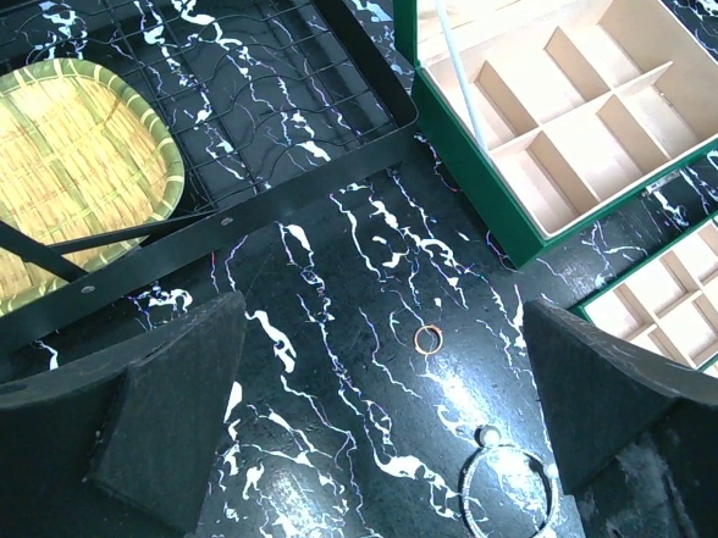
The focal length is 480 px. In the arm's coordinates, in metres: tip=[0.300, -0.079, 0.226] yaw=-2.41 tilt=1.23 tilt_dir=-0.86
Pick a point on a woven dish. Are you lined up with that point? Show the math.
Woven dish: pixel (90, 160)
Spot straight below the gripper: (368, 378)
Offset right in the picture ≈ -0.213 m
Offset up in the picture ≈ 0.149 m
Picture right, in the arm's axes = (cos(yaw), sin(yaw)) = (cos(-2.41), sin(-2.41)) = (-0.744, -0.668)
Picture up, in the arm's axes = (-sin(yaw), cos(yaw)) = (0.668, -0.744)
Move = offset right × picture right + offset up × picture up = -0.213 × (-0.744, -0.668) + 0.149 × (0.668, -0.744) = (0.258, 0.031) m
Goal = tip + move = (0.300, -0.079) + (0.258, 0.031) = (0.558, -0.048) m
Distance to move = √(0.258² + 0.031²) = 0.260 m
Lined up (within 0.02 m)? 0.260 ≥ 0.02, so no
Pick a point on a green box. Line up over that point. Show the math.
Green box: pixel (528, 211)
Spot straight below the gripper: (368, 378)
Offset right in the picture ≈ 0.107 m
Offset up in the picture ≈ 0.111 m
Picture right, in the arm's axes = (cos(yaw), sin(yaw)) = (cos(-2.41), sin(-2.41)) = (-0.744, -0.668)
Picture up, in the arm's axes = (-sin(yaw), cos(yaw)) = (0.668, -0.744)
Move = offset right × picture right + offset up × picture up = 0.107 × (-0.744, -0.668) + 0.111 × (0.668, -0.744) = (-0.005, -0.154) m
Goal = tip + move = (0.300, -0.079) + (-0.005, -0.154) = (0.295, -0.233) m
Distance to move = √((-0.005)² + (-0.154)²) = 0.154 m
Lined up before the move (within 0.02 m)? 0.154 ≥ 0.02, so no
